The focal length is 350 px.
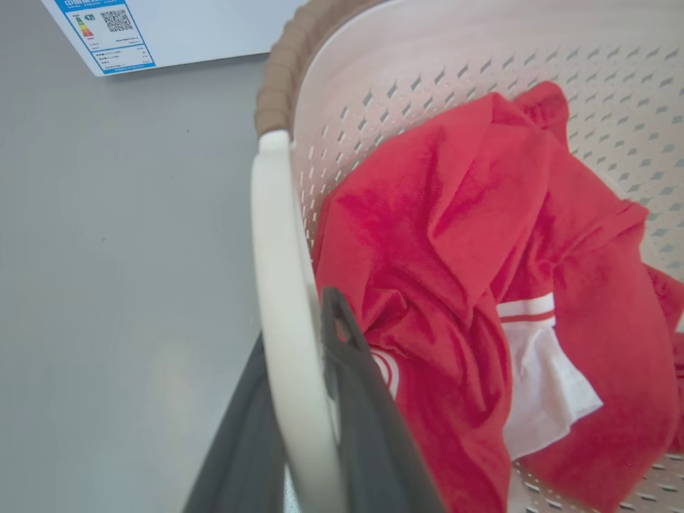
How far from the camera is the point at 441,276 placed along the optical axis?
152mm

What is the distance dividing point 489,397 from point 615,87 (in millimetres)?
193

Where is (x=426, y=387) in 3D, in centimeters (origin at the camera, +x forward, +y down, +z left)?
(14.5, 5.5, -3.5)

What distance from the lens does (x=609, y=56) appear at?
0.633ft

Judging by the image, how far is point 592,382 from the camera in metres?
0.157

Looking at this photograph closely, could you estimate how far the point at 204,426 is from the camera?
0.678 ft

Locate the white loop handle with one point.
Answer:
[283,271]

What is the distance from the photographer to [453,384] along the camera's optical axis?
0.143m

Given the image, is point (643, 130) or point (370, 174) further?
point (643, 130)

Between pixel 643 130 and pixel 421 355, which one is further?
pixel 643 130

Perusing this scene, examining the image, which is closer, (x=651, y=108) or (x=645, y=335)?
(x=645, y=335)

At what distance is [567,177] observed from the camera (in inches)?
6.28

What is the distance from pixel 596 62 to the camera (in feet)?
0.642

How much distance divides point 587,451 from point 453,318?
0.292ft

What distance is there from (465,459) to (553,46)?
0.198 m

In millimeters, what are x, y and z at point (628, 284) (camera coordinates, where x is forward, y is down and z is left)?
(154, 12, -123)

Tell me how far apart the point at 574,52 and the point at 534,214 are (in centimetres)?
10.3

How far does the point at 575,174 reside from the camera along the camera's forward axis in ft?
0.530
